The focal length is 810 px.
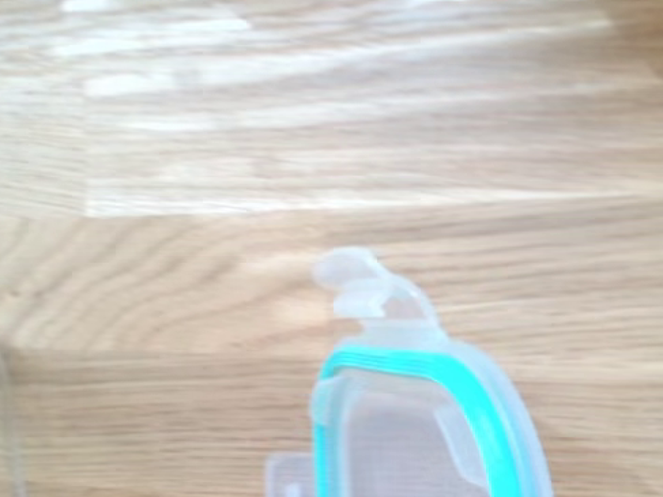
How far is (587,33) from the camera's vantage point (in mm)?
252

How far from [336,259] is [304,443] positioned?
2.54 inches

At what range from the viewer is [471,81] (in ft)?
0.869

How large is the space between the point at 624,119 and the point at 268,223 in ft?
0.403

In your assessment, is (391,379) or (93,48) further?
(93,48)

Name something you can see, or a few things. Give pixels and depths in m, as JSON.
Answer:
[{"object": "lid", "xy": [422, 458], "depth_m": 0.266}]

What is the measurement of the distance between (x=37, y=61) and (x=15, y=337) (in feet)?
0.361

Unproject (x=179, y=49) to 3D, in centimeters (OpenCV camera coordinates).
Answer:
(-5.7, -7.4, 30.6)

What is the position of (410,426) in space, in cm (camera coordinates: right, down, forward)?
(2.6, 5.9, 26.8)

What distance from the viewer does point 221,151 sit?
0.298 meters

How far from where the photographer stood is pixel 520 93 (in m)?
0.259

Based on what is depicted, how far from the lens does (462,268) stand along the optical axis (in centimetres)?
26.4

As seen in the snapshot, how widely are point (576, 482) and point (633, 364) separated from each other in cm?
4.0

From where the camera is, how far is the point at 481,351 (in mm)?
261

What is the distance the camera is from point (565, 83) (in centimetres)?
25.4

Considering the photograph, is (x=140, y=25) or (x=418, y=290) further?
(x=140, y=25)

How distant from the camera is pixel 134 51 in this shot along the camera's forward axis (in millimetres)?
313
